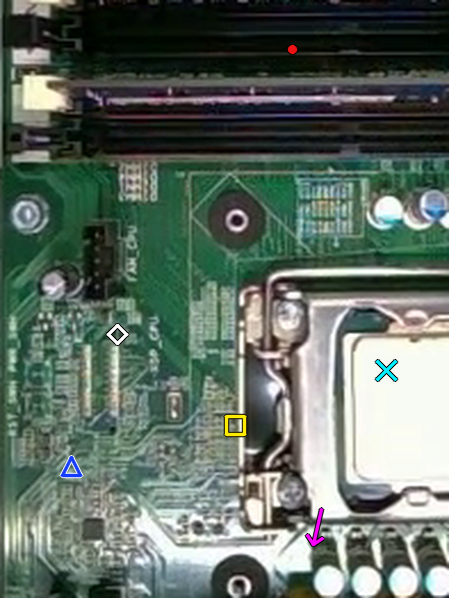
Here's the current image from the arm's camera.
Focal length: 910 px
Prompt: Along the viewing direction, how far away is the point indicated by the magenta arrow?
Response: About 19.6 cm.

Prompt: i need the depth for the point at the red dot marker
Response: About 17.9 cm.

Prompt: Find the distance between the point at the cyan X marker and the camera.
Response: About 18.6 cm.

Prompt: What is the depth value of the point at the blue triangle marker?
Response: About 19.9 cm.

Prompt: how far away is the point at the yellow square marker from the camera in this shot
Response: About 19.5 cm.

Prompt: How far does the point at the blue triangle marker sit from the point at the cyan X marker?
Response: About 6.8 cm.

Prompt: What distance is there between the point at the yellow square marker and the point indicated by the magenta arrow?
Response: About 2.9 cm.

